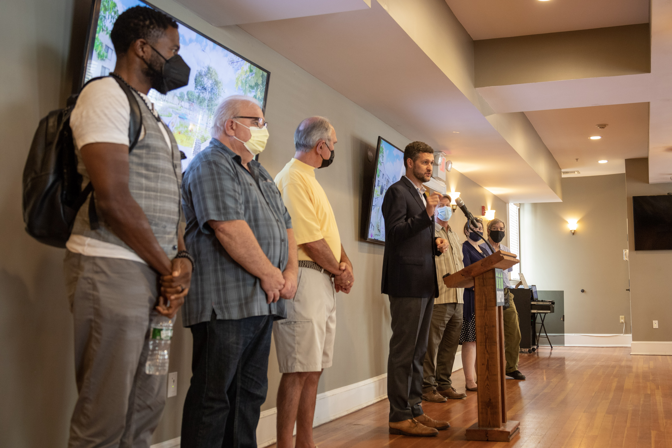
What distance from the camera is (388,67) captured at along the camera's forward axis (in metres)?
3.46

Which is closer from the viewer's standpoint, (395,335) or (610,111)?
(395,335)

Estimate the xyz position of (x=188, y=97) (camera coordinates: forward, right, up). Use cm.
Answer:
(240, -63, 54)

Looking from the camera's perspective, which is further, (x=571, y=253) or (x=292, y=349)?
(x=571, y=253)

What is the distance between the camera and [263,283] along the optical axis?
1852mm

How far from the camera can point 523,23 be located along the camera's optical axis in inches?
164

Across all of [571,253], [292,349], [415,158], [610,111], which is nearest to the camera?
[292,349]

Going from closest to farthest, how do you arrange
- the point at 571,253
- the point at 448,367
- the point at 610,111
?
the point at 448,367, the point at 610,111, the point at 571,253

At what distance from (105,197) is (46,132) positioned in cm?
25

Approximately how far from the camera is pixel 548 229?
10.3m

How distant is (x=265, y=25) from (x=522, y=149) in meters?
4.09

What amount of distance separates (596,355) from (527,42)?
17.5 feet

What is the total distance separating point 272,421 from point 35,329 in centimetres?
144

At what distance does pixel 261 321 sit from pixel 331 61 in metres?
1.98

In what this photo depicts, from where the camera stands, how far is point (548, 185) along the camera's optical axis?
7.96 meters

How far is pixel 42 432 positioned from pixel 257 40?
7.03 ft

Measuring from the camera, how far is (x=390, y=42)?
3090 mm

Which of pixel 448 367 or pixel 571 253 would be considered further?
pixel 571 253

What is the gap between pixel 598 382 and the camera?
5.09 metres

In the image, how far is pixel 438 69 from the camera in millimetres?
3520

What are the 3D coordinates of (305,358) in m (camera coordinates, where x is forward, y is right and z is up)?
(2.28, -0.13, -0.55)

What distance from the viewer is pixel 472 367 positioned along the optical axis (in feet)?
15.4

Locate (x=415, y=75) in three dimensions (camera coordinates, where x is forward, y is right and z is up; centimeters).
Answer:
(360, 51, 96)
